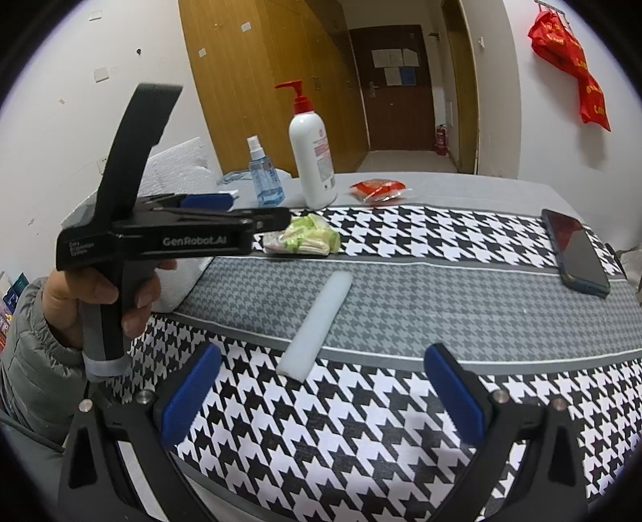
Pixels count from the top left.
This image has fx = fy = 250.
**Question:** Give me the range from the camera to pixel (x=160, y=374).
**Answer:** Maybe 182 mm.

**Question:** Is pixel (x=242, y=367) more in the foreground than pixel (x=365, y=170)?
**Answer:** yes

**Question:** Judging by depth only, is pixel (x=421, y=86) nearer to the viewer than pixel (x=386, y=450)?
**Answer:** no

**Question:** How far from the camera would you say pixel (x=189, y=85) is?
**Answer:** About 1089 mm.

